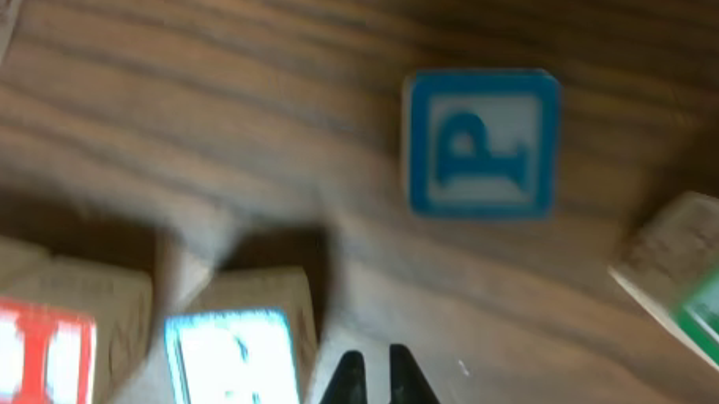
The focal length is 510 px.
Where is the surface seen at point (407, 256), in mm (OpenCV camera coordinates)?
(13, 15, 141)

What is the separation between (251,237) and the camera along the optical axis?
14.2 centimetres

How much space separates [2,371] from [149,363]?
0.039 meters

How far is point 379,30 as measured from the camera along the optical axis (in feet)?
0.429

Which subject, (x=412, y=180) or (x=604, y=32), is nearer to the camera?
(x=412, y=180)

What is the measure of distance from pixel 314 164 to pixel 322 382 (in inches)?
2.52

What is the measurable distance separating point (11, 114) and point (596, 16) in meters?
0.156

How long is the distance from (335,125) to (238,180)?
3.0 centimetres

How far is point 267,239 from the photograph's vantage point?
142mm

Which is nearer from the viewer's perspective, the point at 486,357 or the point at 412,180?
the point at 412,180

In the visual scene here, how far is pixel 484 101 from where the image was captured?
103 mm

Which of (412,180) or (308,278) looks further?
(308,278)

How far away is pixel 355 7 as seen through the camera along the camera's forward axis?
0.130 metres

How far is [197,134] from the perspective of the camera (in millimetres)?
138

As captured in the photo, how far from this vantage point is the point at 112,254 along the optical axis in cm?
14.5

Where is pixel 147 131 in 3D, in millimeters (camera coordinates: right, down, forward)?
(-57, -19, 138)

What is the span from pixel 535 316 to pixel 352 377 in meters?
0.080

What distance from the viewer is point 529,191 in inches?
4.19

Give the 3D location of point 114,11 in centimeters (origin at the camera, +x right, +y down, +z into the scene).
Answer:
(-6.4, -4.9, 13.3)

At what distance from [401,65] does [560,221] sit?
0.196 feet

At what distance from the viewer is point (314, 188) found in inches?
5.47
